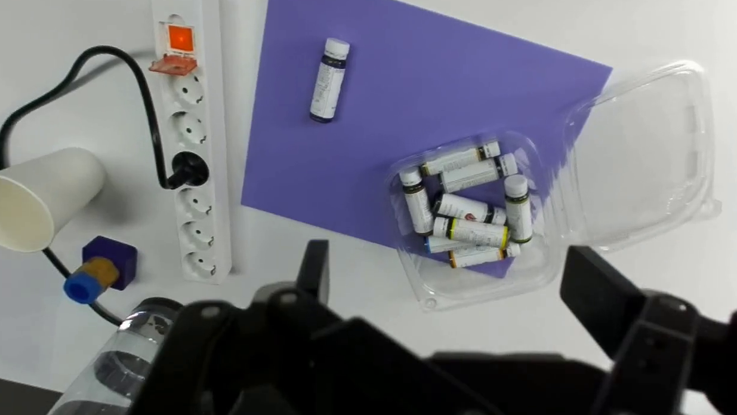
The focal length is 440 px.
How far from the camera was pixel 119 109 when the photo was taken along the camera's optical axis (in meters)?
0.48

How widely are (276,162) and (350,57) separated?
0.14m

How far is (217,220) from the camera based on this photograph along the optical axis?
0.50m

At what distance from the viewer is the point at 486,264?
526 millimetres

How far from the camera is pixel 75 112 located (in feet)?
1.59

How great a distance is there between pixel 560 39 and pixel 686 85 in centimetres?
12.9

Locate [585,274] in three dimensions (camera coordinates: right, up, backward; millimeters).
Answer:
(72, -22, -145)

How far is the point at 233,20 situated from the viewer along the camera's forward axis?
0.42 meters

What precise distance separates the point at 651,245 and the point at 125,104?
0.61 m

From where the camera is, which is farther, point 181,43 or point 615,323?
point 181,43

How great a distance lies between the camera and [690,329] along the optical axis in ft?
0.34

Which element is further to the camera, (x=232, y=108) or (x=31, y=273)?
(x=31, y=273)

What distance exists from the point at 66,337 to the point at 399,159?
1.925 ft

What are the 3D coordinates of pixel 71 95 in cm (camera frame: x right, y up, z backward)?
(-32.4, 12.2, -47.7)

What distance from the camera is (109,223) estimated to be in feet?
1.82

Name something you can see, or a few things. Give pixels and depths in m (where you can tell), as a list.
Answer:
- extension cable (216, 138)
- orange switch (181, 38): 0.401 m
- reddish cover (174, 65): 0.404 m

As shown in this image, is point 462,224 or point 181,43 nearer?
point 181,43

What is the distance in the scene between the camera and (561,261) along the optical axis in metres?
0.52
